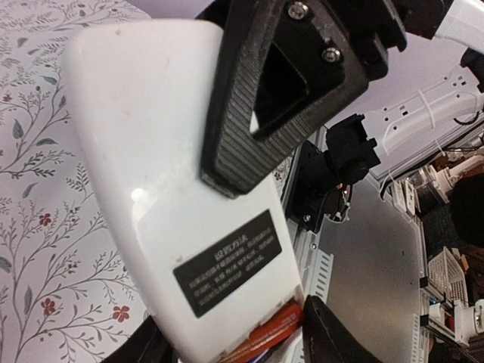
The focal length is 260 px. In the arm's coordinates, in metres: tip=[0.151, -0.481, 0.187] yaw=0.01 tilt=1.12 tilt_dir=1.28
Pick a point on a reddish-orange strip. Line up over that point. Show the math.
Reddish-orange strip: pixel (268, 331)
Spot straight below the gripper: (240, 311)
Offset right in the image ≈ 0.003 m
Offset up in the image ≈ -0.008 m
Image right, in the arm's axes = (cos(yaw), sin(yaw)) = (cos(0.01), sin(0.01)) = (1.000, 0.010)
Image up, in the arm's axes = (-sin(yaw), cos(yaw)) = (-0.010, 1.000)
Move = offset right × image right + offset up × image up = 0.003 × (1.000, 0.010) + (-0.008) × (-0.010, 1.000) = (0.003, -0.008) m
Target = tip + move = (0.151, -0.481) + (0.003, -0.008) = (0.154, -0.489) m
Distance to move = √(0.003² + (-0.008)²) = 0.009 m
Lined up before moving (within 0.02 m)? 0.009 < 0.02, so yes
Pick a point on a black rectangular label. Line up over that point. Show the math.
Black rectangular label: pixel (228, 265)
Spot straight below the gripper: (240, 311)
Offset right in the image ≈ -0.022 m
Offset up in the image ≈ 0.010 m
Image right, in the arm's axes = (cos(yaw), sin(yaw)) = (cos(0.01), sin(0.01)) = (1.000, 0.010)
Image up, in the arm's axes = (-sin(yaw), cos(yaw)) = (-0.010, 1.000)
Move = offset right × image right + offset up × image up = -0.022 × (1.000, 0.010) + 0.010 × (-0.010, 1.000) = (-0.022, 0.010) m
Target = tip + move = (0.151, -0.481) + (-0.022, 0.010) = (0.129, -0.471) m
Distance to move = √((-0.022)² + 0.010²) = 0.024 m
Lined up before moving (within 0.02 m)? 0.024 ≥ 0.02, so no
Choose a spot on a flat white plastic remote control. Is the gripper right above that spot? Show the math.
Flat white plastic remote control: pixel (152, 151)
Spot straight below the gripper: (240, 311)
Offset right in the image ≈ -0.051 m
Offset up in the image ≈ 0.029 m
Image right, in the arm's axes = (cos(yaw), sin(yaw)) = (cos(0.01), sin(0.01)) = (1.000, 0.010)
Image up, in the arm's axes = (-sin(yaw), cos(yaw)) = (-0.010, 1.000)
Move = offset right × image right + offset up × image up = -0.051 × (1.000, 0.010) + 0.029 × (-0.010, 1.000) = (-0.051, 0.028) m
Target = tip + move = (0.151, -0.481) + (-0.051, 0.028) = (0.100, -0.453) m
Distance to move = √((-0.051)² + 0.028²) = 0.058 m
Lined up (within 0.02 m)? 0.058 ≥ 0.02, so no
